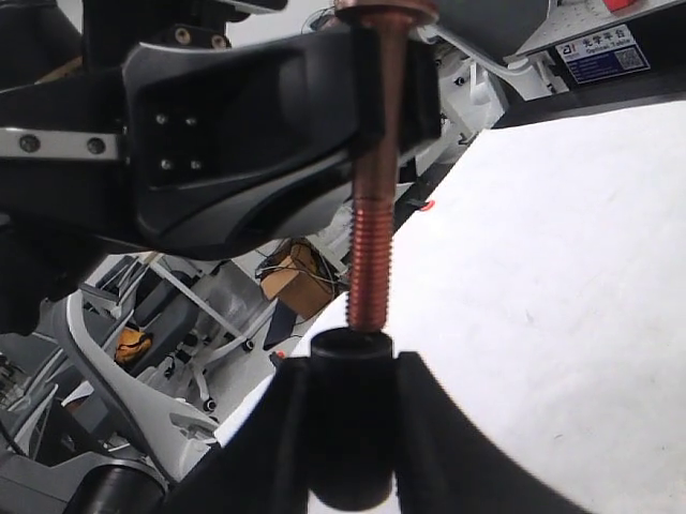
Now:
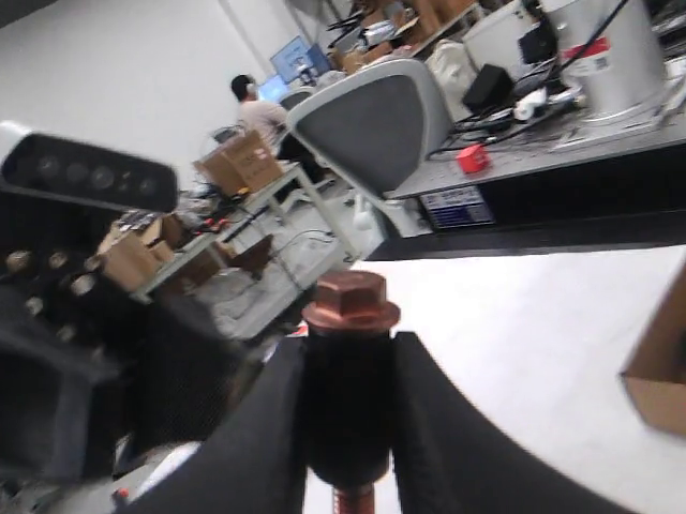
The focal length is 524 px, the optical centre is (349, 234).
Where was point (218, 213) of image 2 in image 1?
hidden
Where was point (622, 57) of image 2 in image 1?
out of view
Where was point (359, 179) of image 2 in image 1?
[475, 46]
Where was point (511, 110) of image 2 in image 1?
out of view
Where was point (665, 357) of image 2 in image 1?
out of view
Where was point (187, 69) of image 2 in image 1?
out of view
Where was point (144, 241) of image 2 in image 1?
hidden
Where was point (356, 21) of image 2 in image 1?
out of view
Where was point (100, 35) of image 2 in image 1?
out of view
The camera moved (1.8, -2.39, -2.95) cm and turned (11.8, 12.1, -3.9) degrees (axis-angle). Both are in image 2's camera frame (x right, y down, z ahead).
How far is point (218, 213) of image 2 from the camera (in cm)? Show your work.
Same point in image 1: hidden, so can't triangulate
Depth by eye ~ 283.3 cm
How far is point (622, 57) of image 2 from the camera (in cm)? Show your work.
Same point in image 1: out of view, so can't triangulate
Depth by eye ~ 59.8 cm
